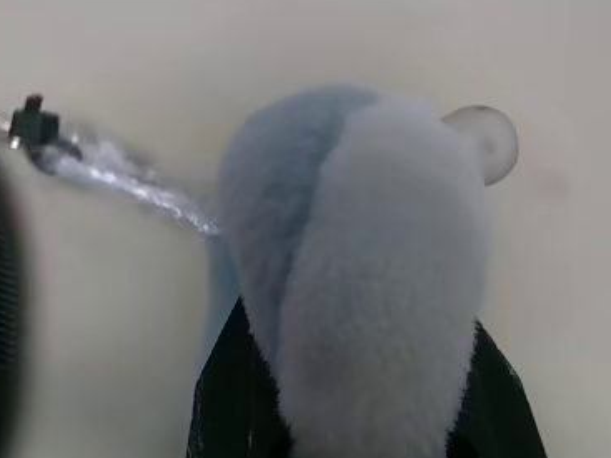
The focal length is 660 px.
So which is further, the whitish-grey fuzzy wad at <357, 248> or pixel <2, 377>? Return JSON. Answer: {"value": "pixel <2, 377>"}
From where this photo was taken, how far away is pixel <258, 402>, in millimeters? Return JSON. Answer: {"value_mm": 86}
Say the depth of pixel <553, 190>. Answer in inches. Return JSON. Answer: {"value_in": 6.1}
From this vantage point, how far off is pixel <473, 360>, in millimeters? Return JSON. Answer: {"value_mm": 95}
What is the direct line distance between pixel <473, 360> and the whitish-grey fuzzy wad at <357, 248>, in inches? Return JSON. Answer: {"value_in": 1.0}
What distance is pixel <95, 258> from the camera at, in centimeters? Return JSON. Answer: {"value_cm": 12.5}
